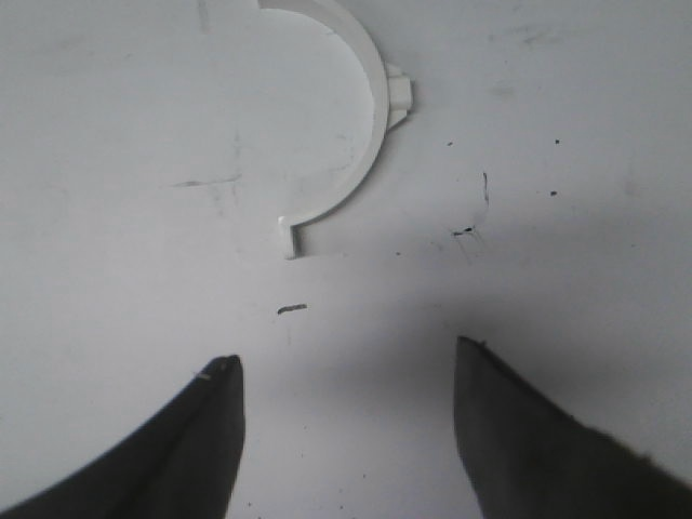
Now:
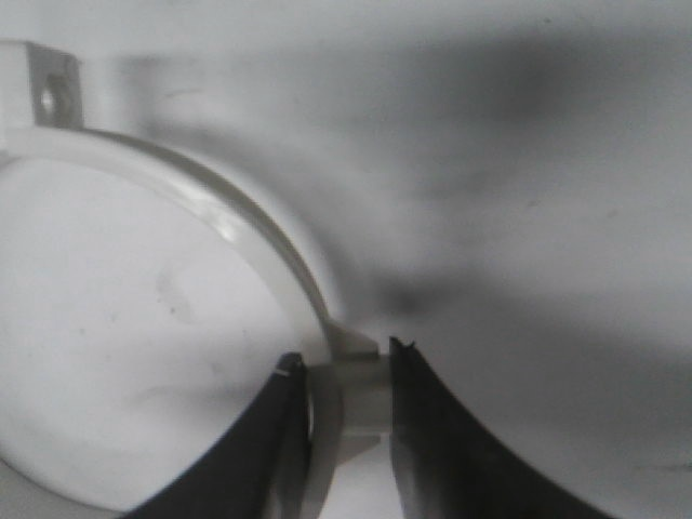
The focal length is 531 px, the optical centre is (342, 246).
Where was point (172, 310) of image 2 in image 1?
out of view
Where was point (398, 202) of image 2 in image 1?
[26, 60]
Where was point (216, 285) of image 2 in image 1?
out of view
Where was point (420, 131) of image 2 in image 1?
[34, 25]
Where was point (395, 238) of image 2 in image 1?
[26, 78]
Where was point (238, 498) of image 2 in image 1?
on the gripper
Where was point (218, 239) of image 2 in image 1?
out of view
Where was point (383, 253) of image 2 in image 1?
[20, 86]
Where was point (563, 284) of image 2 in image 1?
[112, 95]
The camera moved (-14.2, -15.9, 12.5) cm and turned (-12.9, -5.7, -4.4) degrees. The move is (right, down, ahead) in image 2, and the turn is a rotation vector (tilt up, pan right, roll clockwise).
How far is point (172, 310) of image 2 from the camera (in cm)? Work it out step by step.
Match in image 1: out of view, so can't triangulate
Depth by eye ≈ 15.1 cm
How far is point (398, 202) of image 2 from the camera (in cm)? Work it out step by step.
Match in image 1: (26, 60)
Lens distortion: small
Corrected for the turn = (26, 60) rotated by (12.9, 5.7, 4.4) degrees = (83, -98)
Disparity in x = 83 - 398 = -315 px
Pixels from centre = 83 - 342 = -259 px
Depth = (focal length × move right - pixels from centre × move ahead) / disparity = (531 × (-14.2) - (-259) × 12.5) / (-315) = (-7540.2 - (-3237.5)) / (-315) = -4302.7 / (-315) = 13.7 cm
